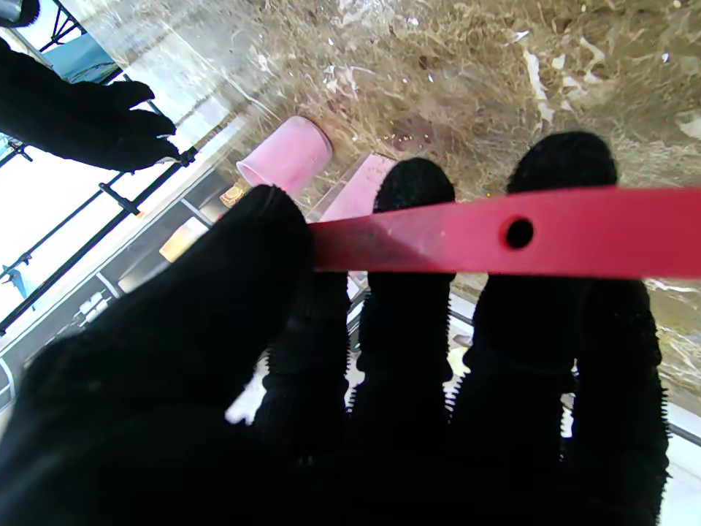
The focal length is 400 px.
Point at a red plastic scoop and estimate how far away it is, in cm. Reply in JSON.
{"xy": [607, 232], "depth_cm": 5.9}
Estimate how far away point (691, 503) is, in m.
0.32
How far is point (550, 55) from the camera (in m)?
0.18
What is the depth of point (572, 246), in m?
0.06
